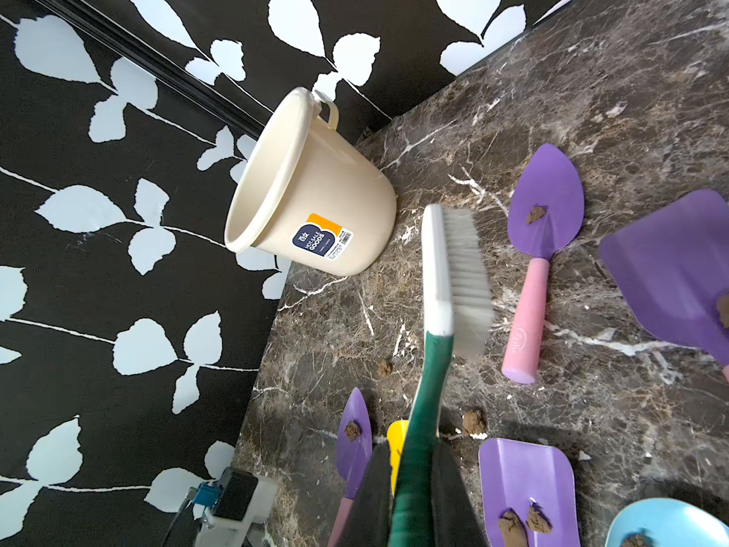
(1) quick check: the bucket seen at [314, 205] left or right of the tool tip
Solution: That's left.
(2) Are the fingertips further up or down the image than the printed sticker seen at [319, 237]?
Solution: The fingertips are further down in the image.
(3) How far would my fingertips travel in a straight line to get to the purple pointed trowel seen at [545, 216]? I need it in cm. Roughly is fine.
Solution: 26 cm.
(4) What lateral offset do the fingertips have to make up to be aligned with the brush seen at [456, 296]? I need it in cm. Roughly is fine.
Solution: 2 cm to the right, more or less.
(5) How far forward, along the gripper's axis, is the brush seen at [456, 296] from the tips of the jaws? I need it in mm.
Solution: 48 mm from the fingertips.
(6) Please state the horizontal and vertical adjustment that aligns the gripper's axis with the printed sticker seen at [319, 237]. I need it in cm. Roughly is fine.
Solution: It's 12 cm to the left and 4 cm down.
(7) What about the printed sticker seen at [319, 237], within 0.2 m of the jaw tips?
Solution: no
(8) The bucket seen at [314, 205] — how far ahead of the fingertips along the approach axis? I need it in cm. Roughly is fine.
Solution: Roughly 30 cm ahead of the tips.
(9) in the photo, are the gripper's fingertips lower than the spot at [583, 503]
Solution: No.
